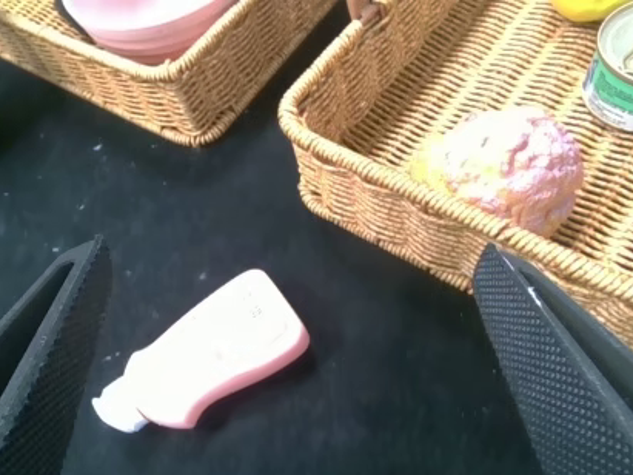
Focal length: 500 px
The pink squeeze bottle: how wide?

1.8 in

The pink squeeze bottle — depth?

9.9 in

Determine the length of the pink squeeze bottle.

4.4 in

